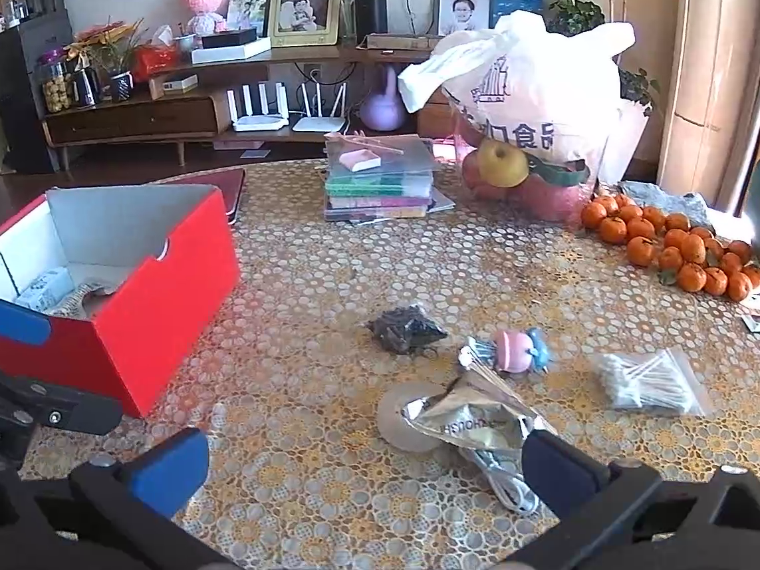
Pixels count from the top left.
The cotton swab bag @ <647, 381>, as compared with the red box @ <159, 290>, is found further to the right in the image.
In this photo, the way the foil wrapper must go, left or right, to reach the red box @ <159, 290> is left.
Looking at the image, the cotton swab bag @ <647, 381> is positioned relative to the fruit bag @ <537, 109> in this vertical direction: down.
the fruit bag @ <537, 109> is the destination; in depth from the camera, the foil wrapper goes farther
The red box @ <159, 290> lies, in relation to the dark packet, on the left side of it in the image.
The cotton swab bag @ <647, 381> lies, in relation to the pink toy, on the right side of it in the image.
